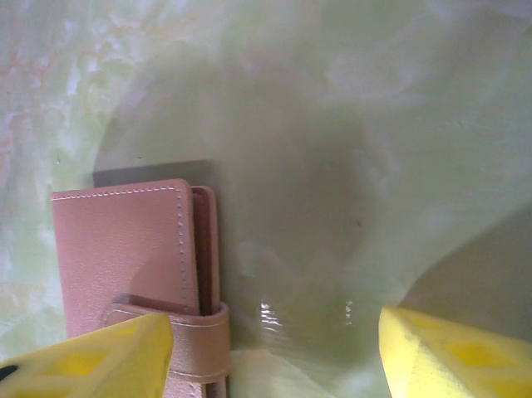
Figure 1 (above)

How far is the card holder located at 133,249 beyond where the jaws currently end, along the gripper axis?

The card holder located at 133,249: 2.8 centimetres.

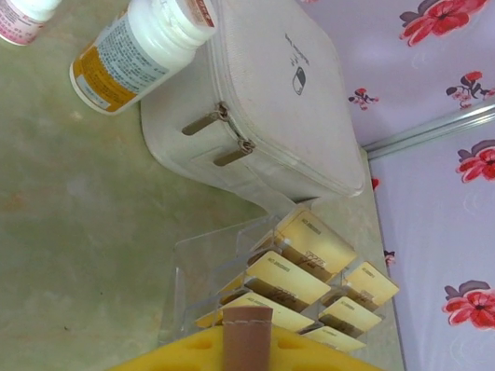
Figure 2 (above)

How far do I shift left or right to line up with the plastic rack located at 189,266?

About 4.4 centimetres left, I think.

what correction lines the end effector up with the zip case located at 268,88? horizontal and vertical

About 1.7 centimetres right and 1.3 centimetres up.

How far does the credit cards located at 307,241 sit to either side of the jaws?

Something like 4.4 centimetres right.

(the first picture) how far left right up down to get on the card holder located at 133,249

Needs 5.0 centimetres left and 0.7 centimetres up to point at the card holder located at 133,249.

